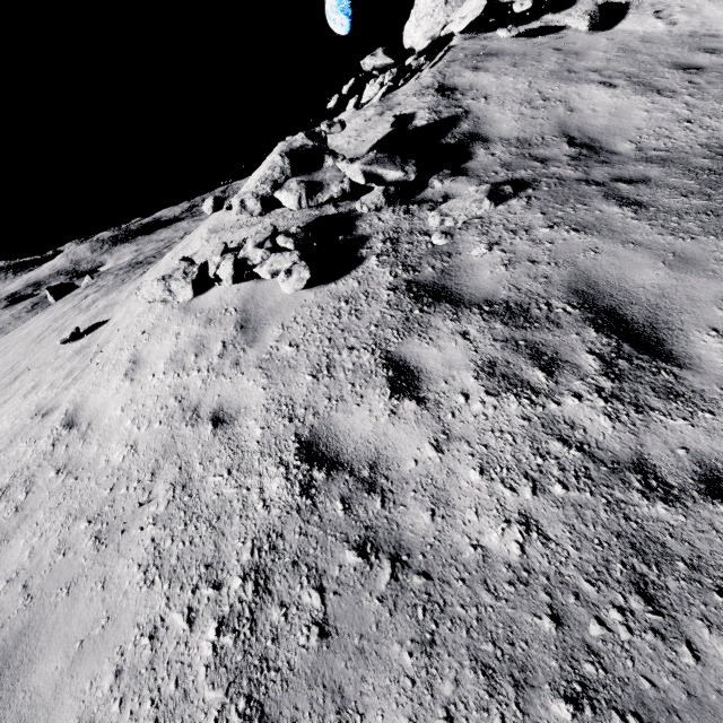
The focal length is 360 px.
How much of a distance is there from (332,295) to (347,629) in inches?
138

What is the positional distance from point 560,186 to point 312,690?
5890 millimetres

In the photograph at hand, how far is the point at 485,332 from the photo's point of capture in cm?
351

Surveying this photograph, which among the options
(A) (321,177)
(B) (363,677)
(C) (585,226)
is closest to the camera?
(B) (363,677)

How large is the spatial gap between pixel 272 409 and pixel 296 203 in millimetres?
3570

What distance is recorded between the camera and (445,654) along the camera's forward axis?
201cm

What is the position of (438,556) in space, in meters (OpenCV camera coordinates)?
(0.51, 1.29, 2.40)

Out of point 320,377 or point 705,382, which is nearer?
point 705,382

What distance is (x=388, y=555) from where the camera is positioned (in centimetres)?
248

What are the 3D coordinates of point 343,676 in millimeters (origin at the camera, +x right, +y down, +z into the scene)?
(-99, 1785, 2051)

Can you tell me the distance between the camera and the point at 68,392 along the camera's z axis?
618cm

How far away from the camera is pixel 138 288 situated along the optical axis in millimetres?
6059

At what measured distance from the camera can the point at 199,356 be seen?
4773 mm

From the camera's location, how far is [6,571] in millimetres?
3477

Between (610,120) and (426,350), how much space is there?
556 cm

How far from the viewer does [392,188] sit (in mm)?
5586

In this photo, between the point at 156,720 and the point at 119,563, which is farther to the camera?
the point at 119,563

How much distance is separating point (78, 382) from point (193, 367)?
3.03 meters

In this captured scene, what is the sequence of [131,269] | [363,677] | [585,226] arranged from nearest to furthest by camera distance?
[363,677] → [585,226] → [131,269]

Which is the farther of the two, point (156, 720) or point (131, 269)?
point (131, 269)

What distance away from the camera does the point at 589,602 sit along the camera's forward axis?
203cm

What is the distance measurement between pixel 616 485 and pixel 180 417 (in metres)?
4.16

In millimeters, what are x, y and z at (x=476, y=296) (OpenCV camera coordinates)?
(1225, -694, 3863)
